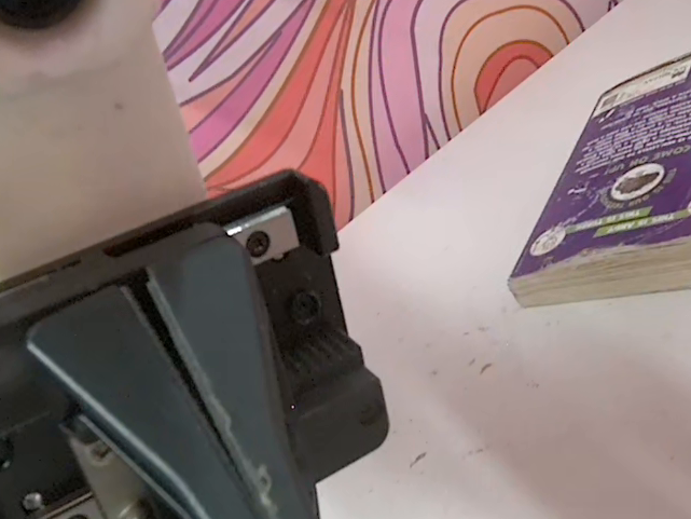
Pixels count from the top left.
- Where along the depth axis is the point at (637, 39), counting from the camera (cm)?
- 62.8 cm
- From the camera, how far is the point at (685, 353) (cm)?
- 32.8 cm
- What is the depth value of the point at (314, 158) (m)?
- 0.709 m
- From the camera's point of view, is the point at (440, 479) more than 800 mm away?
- nope
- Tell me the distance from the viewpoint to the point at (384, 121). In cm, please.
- 72.2 cm
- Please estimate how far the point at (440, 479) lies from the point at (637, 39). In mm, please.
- 436 mm
